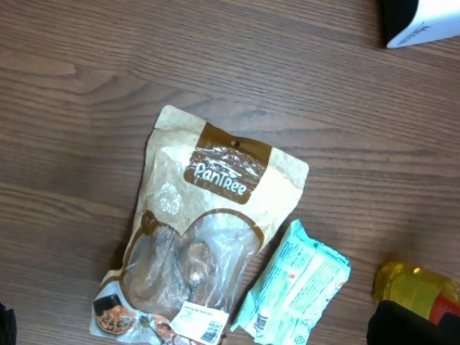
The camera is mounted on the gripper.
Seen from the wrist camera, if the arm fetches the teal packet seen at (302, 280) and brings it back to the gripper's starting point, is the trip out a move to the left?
no
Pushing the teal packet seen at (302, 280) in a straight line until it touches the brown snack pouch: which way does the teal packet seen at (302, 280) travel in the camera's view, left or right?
left
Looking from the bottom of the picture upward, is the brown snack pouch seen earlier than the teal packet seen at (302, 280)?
no
